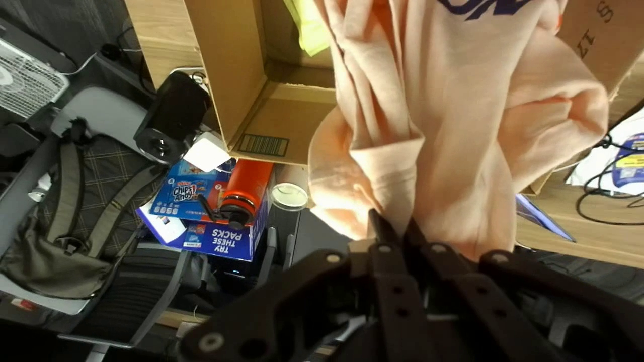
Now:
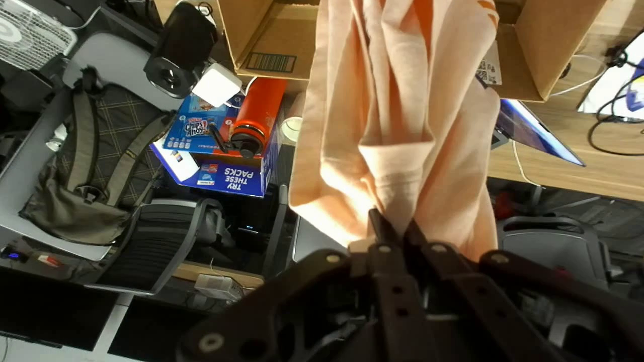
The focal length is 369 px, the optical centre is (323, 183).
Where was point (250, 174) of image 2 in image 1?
[239, 236]
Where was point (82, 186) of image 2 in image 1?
[63, 238]
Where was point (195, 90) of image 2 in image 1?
[185, 157]
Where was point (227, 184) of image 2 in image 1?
[214, 246]
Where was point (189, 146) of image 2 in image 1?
[176, 212]
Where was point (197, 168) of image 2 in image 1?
[184, 229]
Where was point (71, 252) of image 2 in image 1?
[46, 305]
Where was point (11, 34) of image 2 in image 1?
[2, 78]
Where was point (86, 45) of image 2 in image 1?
[77, 98]
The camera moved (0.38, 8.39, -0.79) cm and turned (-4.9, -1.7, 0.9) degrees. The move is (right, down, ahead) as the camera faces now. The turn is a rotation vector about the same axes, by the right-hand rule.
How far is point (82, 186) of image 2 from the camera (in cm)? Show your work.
In image 1: (63, 238)
Lens distortion: small
With the camera's turn undone = (63, 238) rotated by (4.9, 1.7, -0.9) degrees = (82, 209)
Parallax in y = 209 - 186 = 23 px
Pixels from centre = 209 - 183 = 26 px
Depth = (focal length × move down - pixels from centre × move ahead) / parallax = (369 × 8.39 - 26 × (-0.79)) / 23 = (3095.91 - (-20.54)) / 23 = 3116.45 / 23 = 135.5 cm
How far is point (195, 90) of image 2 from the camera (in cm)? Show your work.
In image 1: (185, 157)
Lens distortion: small
With the camera's turn undone = (185, 157) rotated by (4.9, 1.7, -0.9) degrees = (195, 128)
Parallax in y = 128 - 90 = 38 px
Pixels from centre = 128 - 183 = -55 px
Depth = (focal length × move down - pixels from centre × move ahead) / parallax = (369 × 8.39 - (-55) × (-0.79)) / 38 = (3095.91 - 43.45) / 38 = 3052.46 / 38 = 80.3 cm
